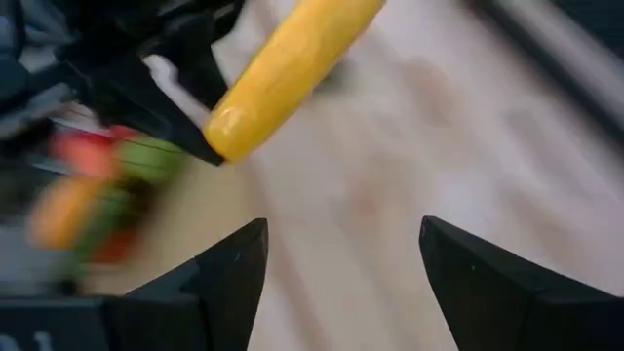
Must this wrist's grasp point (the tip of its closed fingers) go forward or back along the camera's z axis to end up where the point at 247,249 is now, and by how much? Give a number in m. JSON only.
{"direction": "back", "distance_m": 0.029}

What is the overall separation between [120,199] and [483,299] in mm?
530

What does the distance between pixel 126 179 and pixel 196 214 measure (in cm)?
12.6

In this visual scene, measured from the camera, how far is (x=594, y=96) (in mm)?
279

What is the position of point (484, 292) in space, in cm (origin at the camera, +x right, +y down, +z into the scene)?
(3.9, 2.6, 7.2)

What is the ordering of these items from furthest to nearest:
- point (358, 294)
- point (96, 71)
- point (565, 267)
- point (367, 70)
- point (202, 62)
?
point (367, 70)
point (358, 294)
point (565, 267)
point (202, 62)
point (96, 71)

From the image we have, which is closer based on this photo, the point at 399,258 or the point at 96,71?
the point at 96,71

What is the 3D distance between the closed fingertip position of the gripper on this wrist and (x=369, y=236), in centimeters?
25.5

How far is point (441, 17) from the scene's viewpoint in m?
0.370

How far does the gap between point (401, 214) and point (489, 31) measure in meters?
0.221

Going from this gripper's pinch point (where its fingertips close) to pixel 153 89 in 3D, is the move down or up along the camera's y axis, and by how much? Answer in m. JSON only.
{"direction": "up", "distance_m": 0.068}

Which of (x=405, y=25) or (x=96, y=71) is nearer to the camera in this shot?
(x=96, y=71)

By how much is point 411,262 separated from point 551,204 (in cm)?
13.9

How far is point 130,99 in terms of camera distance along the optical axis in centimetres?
17.3

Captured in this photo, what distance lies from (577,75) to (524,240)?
0.159m

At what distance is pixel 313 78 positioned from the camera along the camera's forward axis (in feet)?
0.567

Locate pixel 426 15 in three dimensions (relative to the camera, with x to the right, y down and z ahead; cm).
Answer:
(13.6, -19.5, 37.8)

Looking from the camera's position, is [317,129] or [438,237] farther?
[317,129]

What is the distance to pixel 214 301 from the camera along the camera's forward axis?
6.3 centimetres

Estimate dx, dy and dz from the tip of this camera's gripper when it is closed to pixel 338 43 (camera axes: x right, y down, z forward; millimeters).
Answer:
(3, -91, 62)

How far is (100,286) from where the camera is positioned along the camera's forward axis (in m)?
0.529

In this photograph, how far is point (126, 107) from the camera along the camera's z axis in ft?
0.584

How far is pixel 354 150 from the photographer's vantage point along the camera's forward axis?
38.3cm

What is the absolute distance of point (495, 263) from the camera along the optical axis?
0.070m

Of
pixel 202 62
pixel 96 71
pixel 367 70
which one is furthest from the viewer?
pixel 367 70

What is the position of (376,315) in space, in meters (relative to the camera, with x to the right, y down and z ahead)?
(0.067, 0.146, 0.333)

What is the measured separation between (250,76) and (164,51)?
2.81 inches
